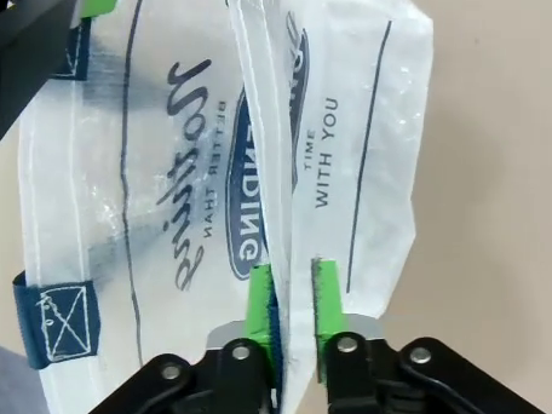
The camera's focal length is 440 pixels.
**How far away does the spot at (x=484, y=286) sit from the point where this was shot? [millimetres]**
335

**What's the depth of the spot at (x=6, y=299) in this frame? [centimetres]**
52.2

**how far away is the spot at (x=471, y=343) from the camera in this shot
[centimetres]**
34.8

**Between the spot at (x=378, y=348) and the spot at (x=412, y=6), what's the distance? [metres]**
0.283

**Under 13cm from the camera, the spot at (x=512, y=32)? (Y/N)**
N

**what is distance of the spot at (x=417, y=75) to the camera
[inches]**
12.3

